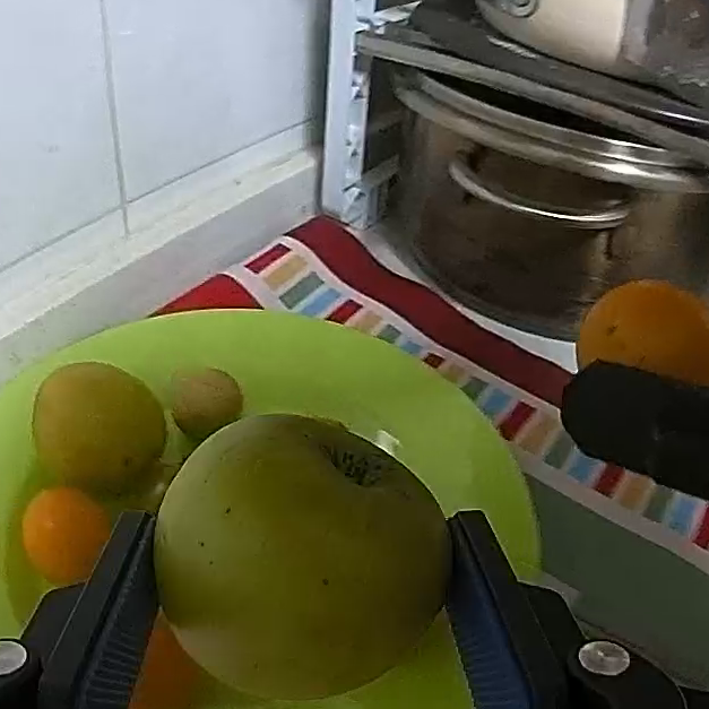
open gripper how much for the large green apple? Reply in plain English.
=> The physical width of the large green apple comes out to 4.5 cm.
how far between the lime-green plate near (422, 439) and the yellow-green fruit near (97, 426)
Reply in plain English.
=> The distance from the lime-green plate to the yellow-green fruit near (97, 426) is 12.4 cm.
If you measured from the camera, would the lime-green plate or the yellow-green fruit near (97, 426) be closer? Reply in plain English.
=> Comparing the lime-green plate and the yellow-green fruit near (97, 426), the smaller distance from the camera belongs to the yellow-green fruit.
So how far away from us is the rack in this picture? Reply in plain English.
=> The estimated depth of the rack from the camera is 34.6 cm.
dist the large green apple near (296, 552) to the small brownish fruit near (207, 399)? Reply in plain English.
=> The 3D distance between the large green apple and the small brownish fruit near (207, 399) comes to 17.9 cm.
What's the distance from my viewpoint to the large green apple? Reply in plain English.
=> In this image, the depth of the large green apple is roughly 9.2 cm.
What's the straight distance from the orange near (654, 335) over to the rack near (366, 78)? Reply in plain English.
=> Measured in 3D, the distance from the orange to the rack is 27.0 cm.
